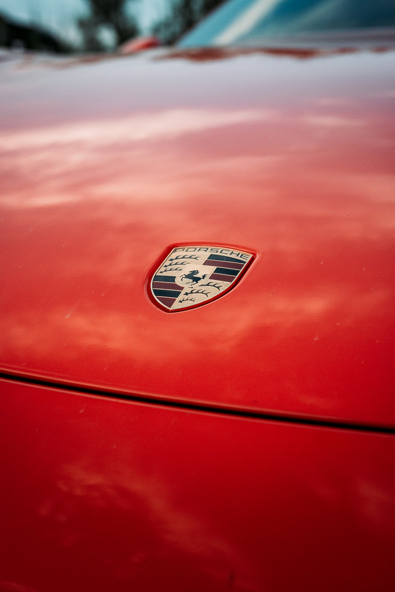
Give an estimate of the distance between the surface at 66,405 and the shield-shaped badge at 197,276.
Answer: roughly 9.4 centimeters
Give an estimate of the distance between the surface at 288,453 and the surface at 31,272.
Answer: roughly 16.9 centimeters
Depth of the surface at 389,285 from the viewer?
Answer: roughly 41.0 centimeters
Depth-wise, which is further back, the surface at 288,453 or the surface at 31,272?
Answer: the surface at 31,272
What depth does the camera see the shield-shaped badge at 197,276 at?
Answer: roughly 42.5 centimeters
Tell me the distance between the camera and the surface at 66,405.
Answer: roughly 39.7 centimeters
